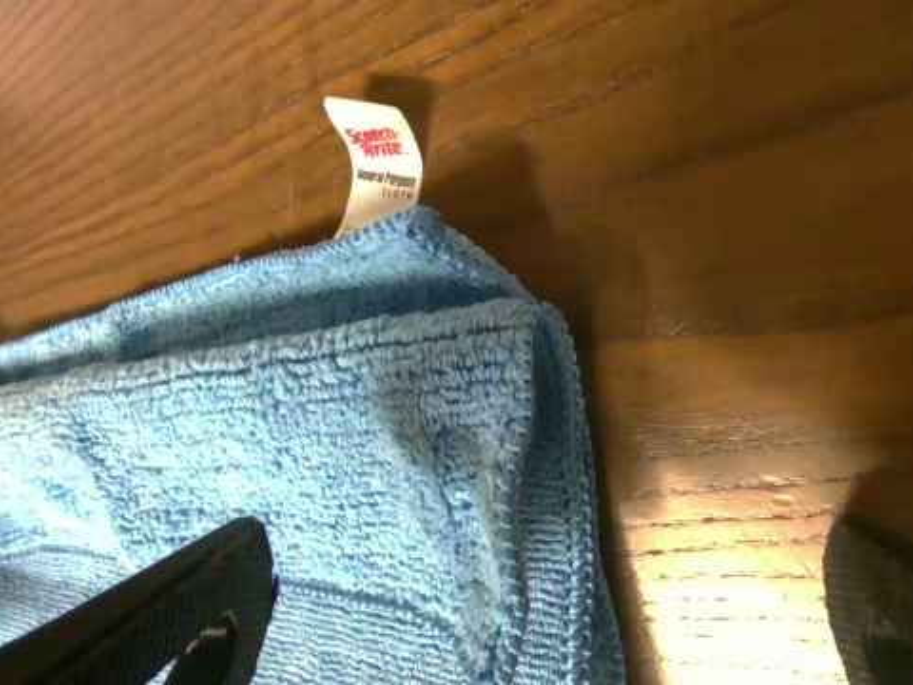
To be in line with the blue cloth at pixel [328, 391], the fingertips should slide 42mm left.
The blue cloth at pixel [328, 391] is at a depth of 121mm.
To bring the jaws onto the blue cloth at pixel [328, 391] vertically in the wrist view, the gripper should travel 12mm up.
